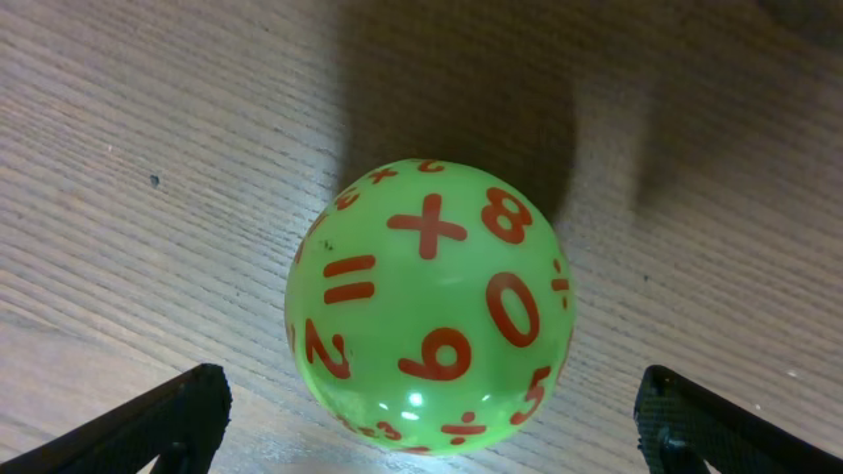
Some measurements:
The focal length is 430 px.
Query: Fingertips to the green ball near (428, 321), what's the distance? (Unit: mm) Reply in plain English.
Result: Straight-line range from the fingertips to the green ball near (428, 321): 31 mm.
